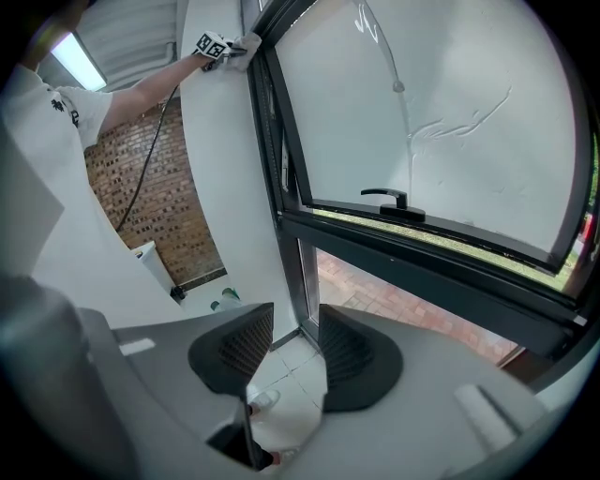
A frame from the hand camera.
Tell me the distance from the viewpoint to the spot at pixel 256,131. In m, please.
Approximately 0.446 meters.
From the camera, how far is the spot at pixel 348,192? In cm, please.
Approximately 41.5 centimeters.
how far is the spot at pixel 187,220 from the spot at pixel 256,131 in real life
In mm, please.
Approximately 1413 millimeters.
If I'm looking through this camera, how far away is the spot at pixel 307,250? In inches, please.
Approximately 28.2 inches.
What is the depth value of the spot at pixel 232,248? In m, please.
Approximately 0.550 meters.
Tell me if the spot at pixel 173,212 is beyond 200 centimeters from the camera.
No.
